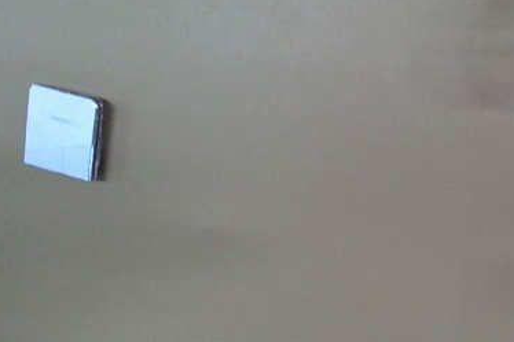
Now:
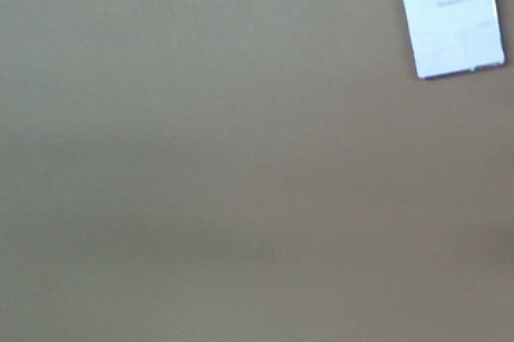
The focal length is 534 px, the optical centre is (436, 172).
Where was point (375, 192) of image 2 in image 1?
[321, 178]
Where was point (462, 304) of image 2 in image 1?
[395, 288]
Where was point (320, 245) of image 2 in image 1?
[267, 225]
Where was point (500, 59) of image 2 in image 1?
[439, 63]
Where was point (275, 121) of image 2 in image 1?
[233, 107]
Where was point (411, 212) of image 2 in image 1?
[352, 198]
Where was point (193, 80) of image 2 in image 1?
[161, 64]
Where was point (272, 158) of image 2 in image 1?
[228, 141]
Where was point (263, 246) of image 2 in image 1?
[214, 223]
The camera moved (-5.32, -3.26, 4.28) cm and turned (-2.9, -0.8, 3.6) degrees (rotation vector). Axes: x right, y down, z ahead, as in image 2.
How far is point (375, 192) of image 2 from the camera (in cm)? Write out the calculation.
In image 1: (321, 178)
Lens distortion: small
Without the rotation = (321, 178) rotated by (2.9, 0.8, -3.6) degrees = (328, 158)
Parallax in x = 328 - 375 = -47 px
Pixels from centre = 328 - 436 = -108 px
Depth = (focal length * move right - pixels from centre * move ahead) / parallax = (534 * (-5.32) - (-108) * 4.28) / (-47) = (-2840.88 - (-462.24)) / (-47) = -2378.64 / (-47) = 50.6 cm
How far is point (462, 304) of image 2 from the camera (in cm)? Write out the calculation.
In image 1: (395, 288)
Lens distortion: small
Without the rotation = (395, 288) rotated by (2.9, 0.8, -3.6) degrees = (409, 262)
Parallax in x = 409 - 462 = -53 px
Pixels from centre = 409 - 436 = -27 px
Depth = (focal length * move right - pixels from centre * move ahead) / parallax = (534 * (-5.32) - (-27) * 4.28) / (-53) = (-2840.88 - (-115.56)) / (-53) = -2725.32 / (-53) = 51.4 cm
